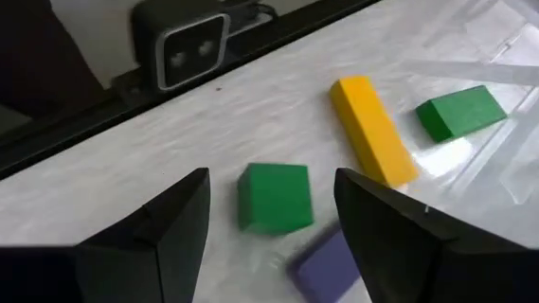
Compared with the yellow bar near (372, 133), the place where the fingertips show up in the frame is lower.
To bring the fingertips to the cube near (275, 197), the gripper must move 0.2 inches right, 0.9 inches down and 1.2 inches forward.
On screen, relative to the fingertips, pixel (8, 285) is lower.
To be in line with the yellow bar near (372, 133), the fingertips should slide 2.7 inches right.
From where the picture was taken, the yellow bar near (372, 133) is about 7.5 inches away.
